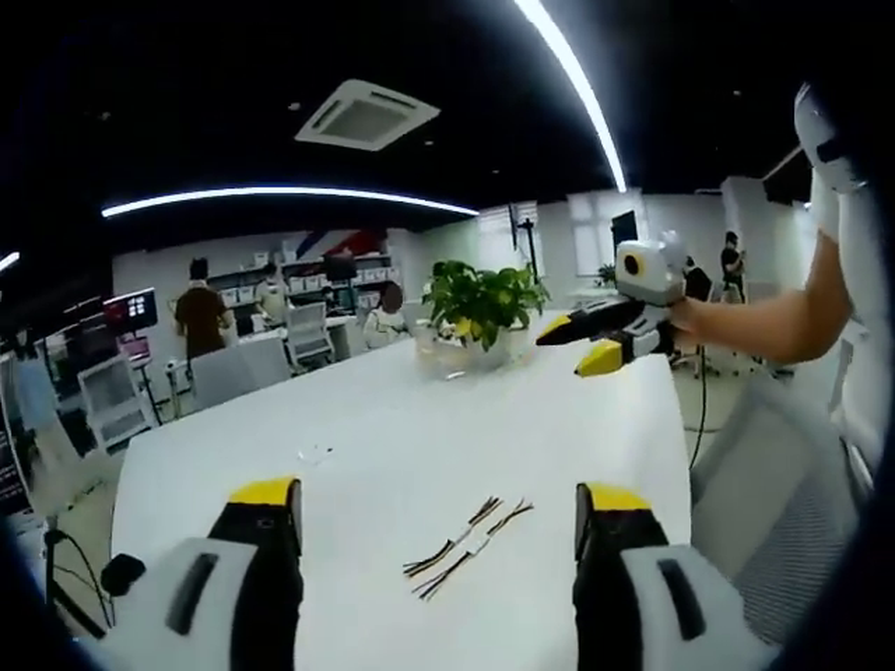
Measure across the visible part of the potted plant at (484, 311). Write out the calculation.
Actual size ≈ 22.1 cm
Edges: (481, 347), (488, 271)
Size in the image = sqrt((488 - 481)^2 + (347 - 271)^2) = 76 px
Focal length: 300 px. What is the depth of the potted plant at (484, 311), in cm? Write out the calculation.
Distance from the camera = focal length * actual size / size in the image = 300 * 22.1 / 76 = 87.2 cm
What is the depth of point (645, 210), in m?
3.927
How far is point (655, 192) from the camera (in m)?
3.723
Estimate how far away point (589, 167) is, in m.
3.611
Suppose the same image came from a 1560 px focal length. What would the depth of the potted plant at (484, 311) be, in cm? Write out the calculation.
Distance from the camera = focal length * actual size / size in the image = 1560 * 22.1 / 76 = 453.6 cm
